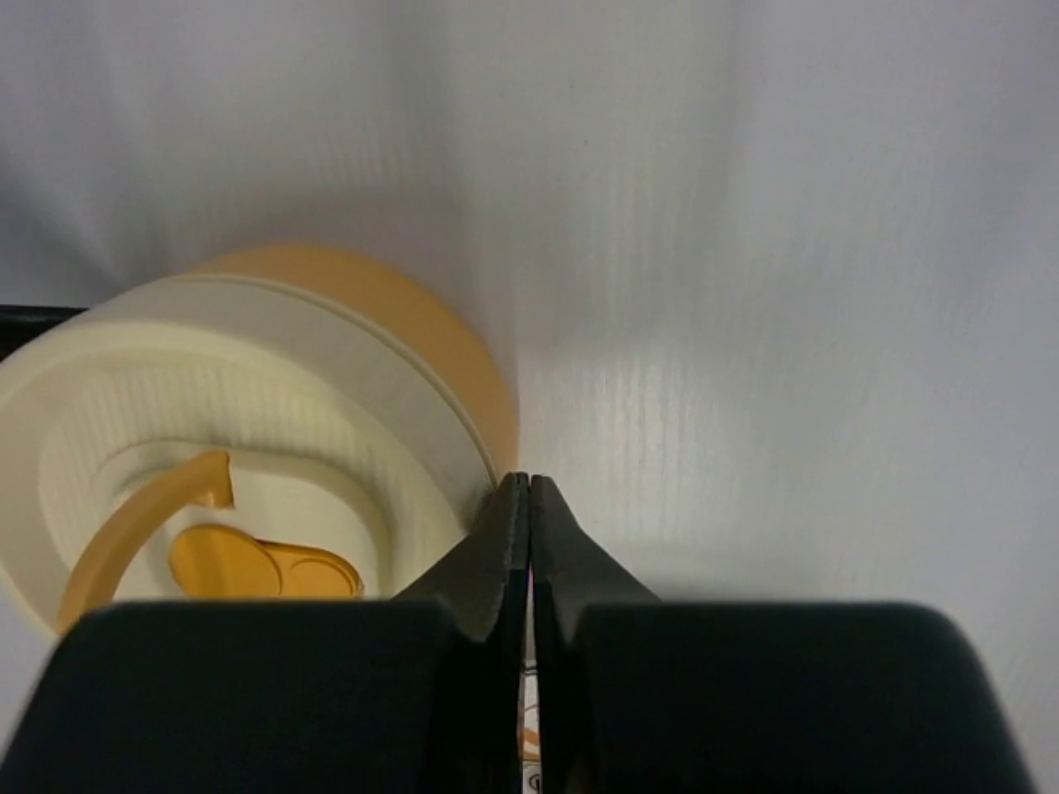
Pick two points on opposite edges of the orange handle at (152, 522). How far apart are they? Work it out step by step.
Actual span ~ 3.8 cm
Endpoints: (63, 594), (227, 463)
Apparent span = sqrt((227 - 63)**2 + (594 - 463)**2) = 210 px
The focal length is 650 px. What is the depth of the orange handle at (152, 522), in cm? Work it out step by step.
Depth = focal length * actual span / apparent span = 650 * 3.8 / 210 = 11.8 cm
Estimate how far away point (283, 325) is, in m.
0.121
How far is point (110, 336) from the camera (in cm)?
11.7
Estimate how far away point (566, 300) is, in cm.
17.0
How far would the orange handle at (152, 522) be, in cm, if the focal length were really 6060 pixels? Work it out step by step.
Depth = focal length * actual span / apparent span = 6060 * 3.8 / 210 = 109.7 cm
